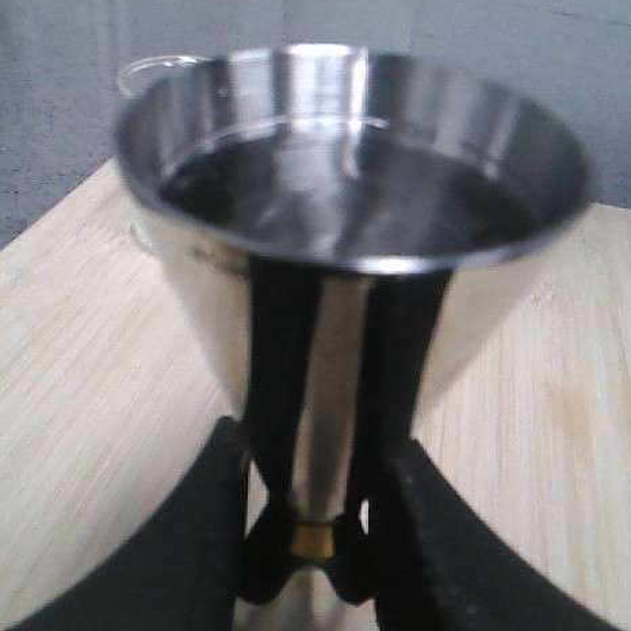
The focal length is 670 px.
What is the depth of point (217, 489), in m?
0.089
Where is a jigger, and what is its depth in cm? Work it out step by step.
Position in the image: (355, 205)
Opposite edges: (312, 45), (314, 573)
Size in the image = sqrt((314 - 312)**2 + (573 - 45)**2) = 528 px
True size ~ 8.3 cm
Distance = focal length * true size / size in the image = 670 * 8.3 / 528 = 10.5 cm
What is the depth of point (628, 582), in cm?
17.3
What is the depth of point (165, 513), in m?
0.083
